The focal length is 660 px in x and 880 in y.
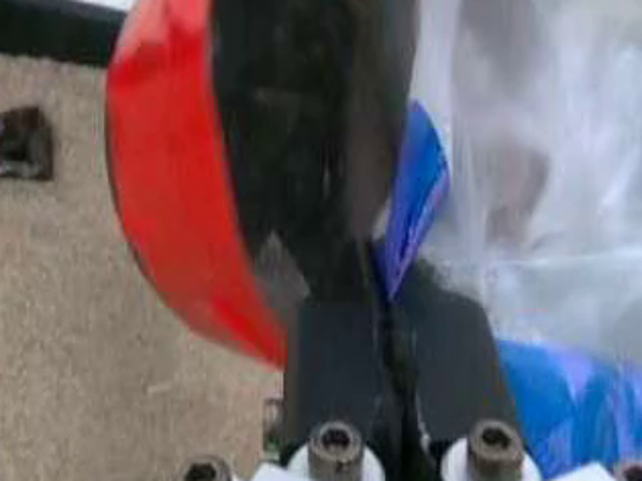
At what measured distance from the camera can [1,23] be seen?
0.496 meters

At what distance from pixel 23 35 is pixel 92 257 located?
14.1cm

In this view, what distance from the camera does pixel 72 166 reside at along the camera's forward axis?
0.517m

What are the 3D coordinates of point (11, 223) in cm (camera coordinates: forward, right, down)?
(47.0, -22.1, -0.9)

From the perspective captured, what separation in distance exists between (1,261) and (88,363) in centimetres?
7.9

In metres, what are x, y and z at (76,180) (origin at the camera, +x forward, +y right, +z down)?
(0.514, -0.190, -0.034)

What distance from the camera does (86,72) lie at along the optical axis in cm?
55.6

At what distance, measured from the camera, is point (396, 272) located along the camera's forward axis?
127 millimetres

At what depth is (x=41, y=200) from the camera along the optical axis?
49.0 cm

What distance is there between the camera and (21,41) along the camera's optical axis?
0.514 metres

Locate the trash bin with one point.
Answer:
(204, 176)

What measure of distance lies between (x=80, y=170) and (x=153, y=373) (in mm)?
136

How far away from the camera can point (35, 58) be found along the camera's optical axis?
531mm

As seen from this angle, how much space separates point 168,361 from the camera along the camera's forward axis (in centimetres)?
49.8
